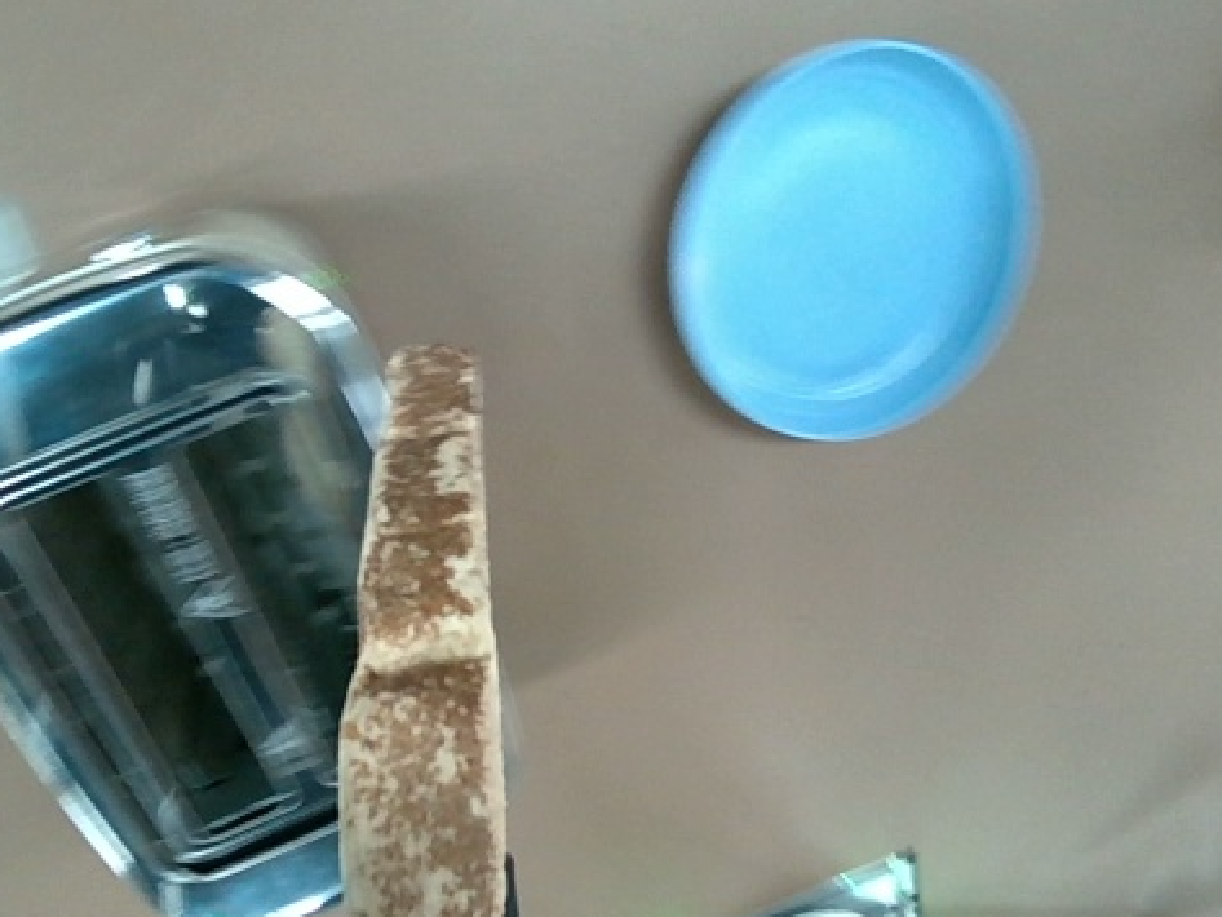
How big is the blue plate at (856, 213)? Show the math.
Real size ≈ 20.0 cm
Opposite edges: (853, 42), (853, 437)
Apparent size = 437 − 42 = 395 px
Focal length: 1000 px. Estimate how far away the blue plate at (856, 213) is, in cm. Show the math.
Distance from the camera = focal length × real size / apparent size = 1000 × 20.0 / 395 = 50.6 cm
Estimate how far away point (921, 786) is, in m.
0.69
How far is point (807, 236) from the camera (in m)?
0.52
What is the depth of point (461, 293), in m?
0.49
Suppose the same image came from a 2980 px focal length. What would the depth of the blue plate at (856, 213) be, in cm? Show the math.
Distance from the camera = focal length × real size / apparent size = 2980 × 20.0 / 395 = 150.9 cm
